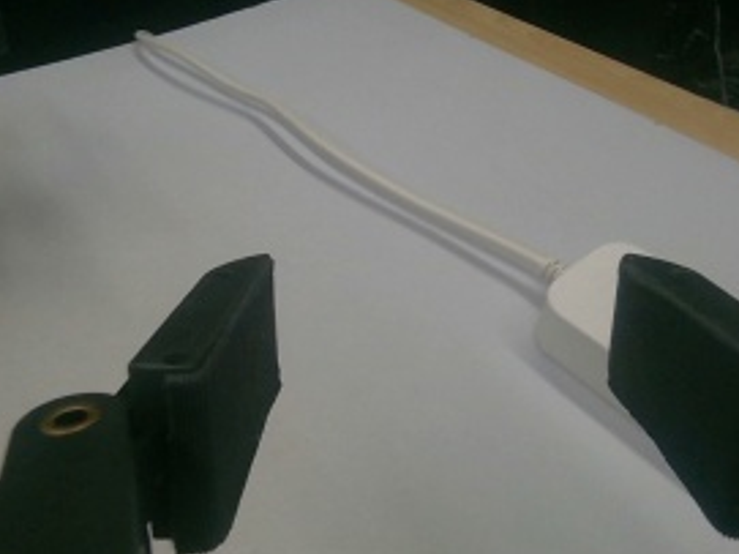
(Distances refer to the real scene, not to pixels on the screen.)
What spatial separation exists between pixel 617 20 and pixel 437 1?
1.226 metres

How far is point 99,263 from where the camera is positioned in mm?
344

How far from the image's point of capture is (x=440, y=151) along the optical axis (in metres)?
0.409

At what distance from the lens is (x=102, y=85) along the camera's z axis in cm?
49.2

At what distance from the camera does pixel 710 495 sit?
3.07 inches

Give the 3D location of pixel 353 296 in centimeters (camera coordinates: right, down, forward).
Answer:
(-0.9, 1.0, 32.0)

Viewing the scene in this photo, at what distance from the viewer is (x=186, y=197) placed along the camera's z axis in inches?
15.15

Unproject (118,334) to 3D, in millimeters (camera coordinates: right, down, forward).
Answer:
(-129, 29, 307)

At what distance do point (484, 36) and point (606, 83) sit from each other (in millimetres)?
138

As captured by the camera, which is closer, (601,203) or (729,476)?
(729,476)

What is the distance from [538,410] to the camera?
0.874 ft

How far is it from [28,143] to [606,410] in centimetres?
42.4

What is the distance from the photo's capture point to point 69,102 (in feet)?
1.554

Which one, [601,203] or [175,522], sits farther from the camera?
[601,203]

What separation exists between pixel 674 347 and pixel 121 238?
1.107 ft

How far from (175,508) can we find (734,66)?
2105 millimetres

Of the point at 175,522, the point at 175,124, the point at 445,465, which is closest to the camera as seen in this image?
the point at 175,522

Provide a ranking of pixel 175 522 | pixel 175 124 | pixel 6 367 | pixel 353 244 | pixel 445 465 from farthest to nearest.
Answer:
pixel 175 124 → pixel 353 244 → pixel 6 367 → pixel 445 465 → pixel 175 522

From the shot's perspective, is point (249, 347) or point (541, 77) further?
point (541, 77)

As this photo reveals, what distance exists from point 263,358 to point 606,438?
0.689 ft

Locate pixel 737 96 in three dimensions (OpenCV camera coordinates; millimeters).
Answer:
(1044, -511, 1635)

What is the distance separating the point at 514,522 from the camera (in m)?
0.234

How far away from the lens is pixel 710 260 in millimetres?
324
